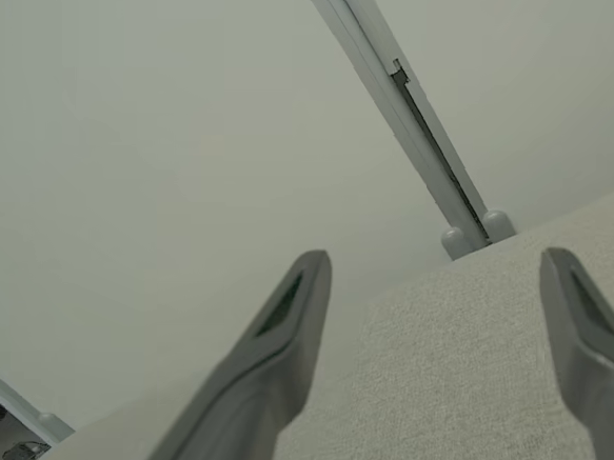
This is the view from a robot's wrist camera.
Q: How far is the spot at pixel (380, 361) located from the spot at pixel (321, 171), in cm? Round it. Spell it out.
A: Forty-four centimetres
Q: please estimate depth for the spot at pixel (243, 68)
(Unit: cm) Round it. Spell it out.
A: Seventy-three centimetres
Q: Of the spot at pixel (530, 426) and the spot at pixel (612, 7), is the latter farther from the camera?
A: Yes
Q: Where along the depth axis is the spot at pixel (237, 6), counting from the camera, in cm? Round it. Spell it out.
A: Sixty-nine centimetres
